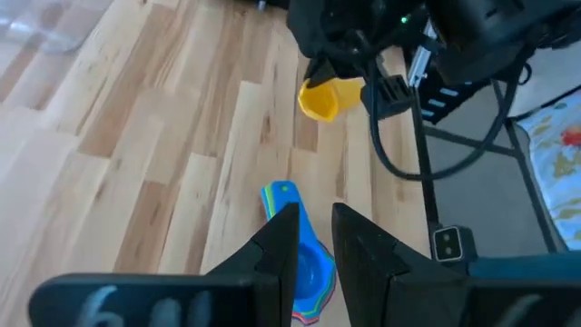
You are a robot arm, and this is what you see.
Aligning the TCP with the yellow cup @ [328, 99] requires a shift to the right.
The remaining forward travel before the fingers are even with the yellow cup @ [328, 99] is 11.3 inches.
